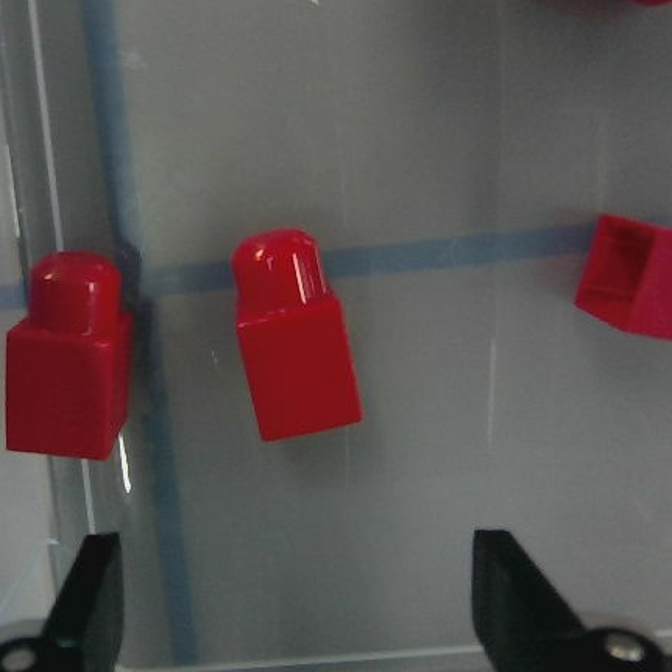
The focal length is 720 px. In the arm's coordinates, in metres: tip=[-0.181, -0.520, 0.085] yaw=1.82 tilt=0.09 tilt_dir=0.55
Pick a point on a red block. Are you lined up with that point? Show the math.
Red block: at (297, 342)
Going straight down, the gripper lands at: (268, 414)
Gap right in the picture: about 0.006 m
Gap up in the picture: about 0.036 m
Picture right, in the arm's axes = (cos(yaw), sin(yaw)) = (cos(1.82), sin(1.82)) = (-0.247, 0.969)
Picture up, in the arm's axes = (-sin(yaw), cos(yaw)) = (-0.969, -0.247)
Move = gap right * picture right + gap up * picture up = 0.006 * (-0.247, 0.969) + 0.036 * (-0.969, -0.247) = (-0.036, -0.003) m
Goal = tip + move = (-0.181, -0.520) + (-0.036, -0.003) = (-0.217, -0.523) m
Length of the move = sqrt((-0.036)^2 + (-0.003)^2) = 0.036 m
Lined up (within 0.02 m)? 0.036 >= 0.02, so no
